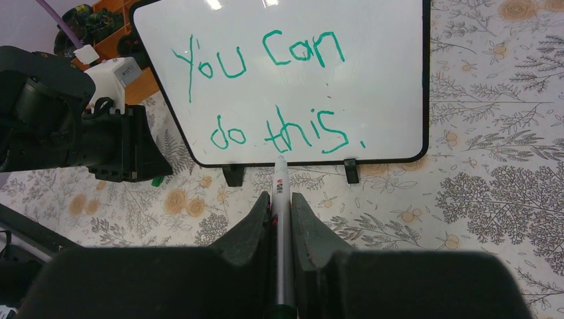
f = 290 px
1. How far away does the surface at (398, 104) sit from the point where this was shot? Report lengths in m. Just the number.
0.273
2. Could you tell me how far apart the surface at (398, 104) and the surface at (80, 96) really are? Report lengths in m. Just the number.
0.297
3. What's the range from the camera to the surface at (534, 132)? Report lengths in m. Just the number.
0.298
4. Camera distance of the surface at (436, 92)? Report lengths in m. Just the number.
0.352
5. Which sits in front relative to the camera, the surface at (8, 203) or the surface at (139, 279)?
surface at (139, 279)
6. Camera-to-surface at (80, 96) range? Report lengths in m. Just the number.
0.263
